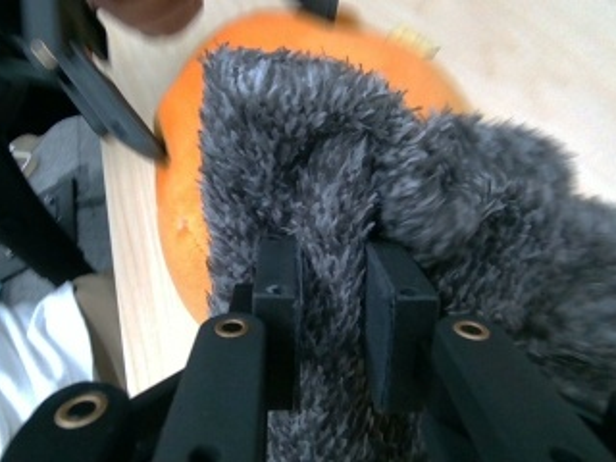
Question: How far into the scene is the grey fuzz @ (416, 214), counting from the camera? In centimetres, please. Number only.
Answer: 8.5

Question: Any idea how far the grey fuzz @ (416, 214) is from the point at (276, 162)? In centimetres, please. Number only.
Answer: 3.0

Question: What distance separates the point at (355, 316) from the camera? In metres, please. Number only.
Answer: 0.086

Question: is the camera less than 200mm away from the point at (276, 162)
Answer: Yes.

